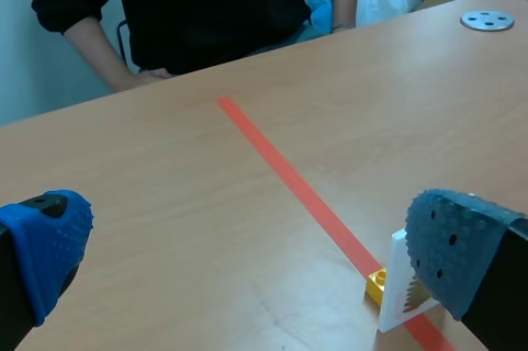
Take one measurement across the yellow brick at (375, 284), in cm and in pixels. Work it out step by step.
Real span ≈ 2.4 cm
Opposite edges: (373, 300), (377, 269)
Apparent span = √((377 - 373)² + (300 - 269)²) = 31 px
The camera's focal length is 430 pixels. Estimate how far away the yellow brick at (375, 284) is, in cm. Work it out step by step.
Depth = focal length · real span / apparent span = 430 · 2.4 / 31 = 33.3 cm
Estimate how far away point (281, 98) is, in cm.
57.2
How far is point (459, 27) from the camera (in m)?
0.683
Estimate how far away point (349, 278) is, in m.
0.356
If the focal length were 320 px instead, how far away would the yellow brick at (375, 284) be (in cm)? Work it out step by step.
Depth = focal length · real span / apparent span = 320 · 2.4 / 31 = 24.8 cm
